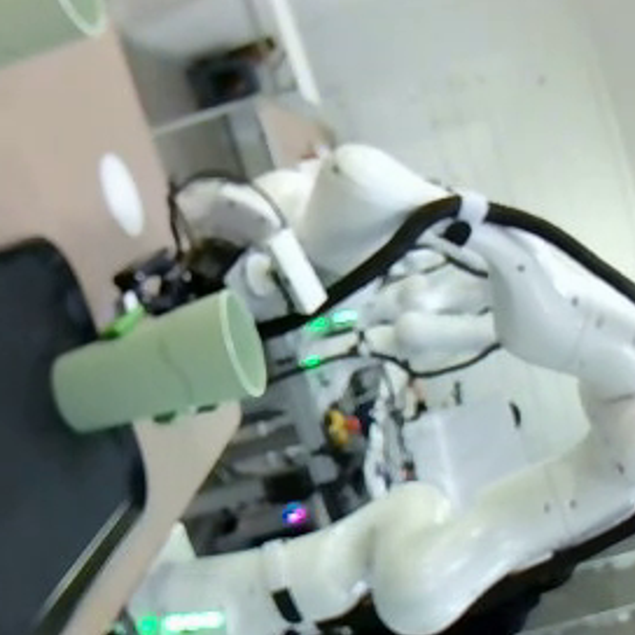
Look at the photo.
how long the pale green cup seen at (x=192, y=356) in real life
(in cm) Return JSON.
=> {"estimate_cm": 18.0}
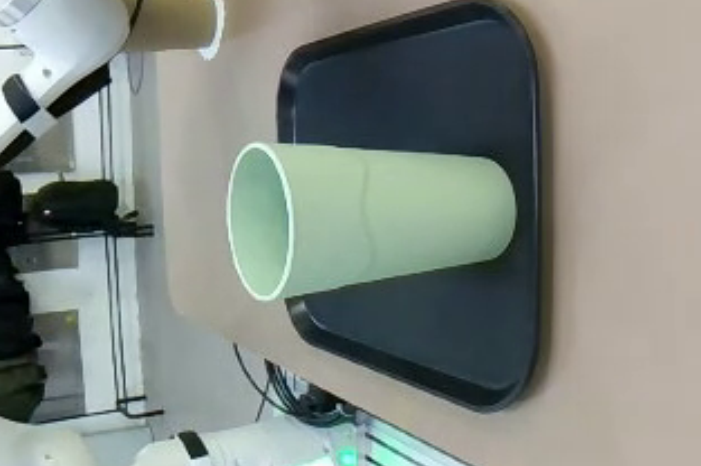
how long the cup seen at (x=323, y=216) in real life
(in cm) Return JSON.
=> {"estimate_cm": 17.2}
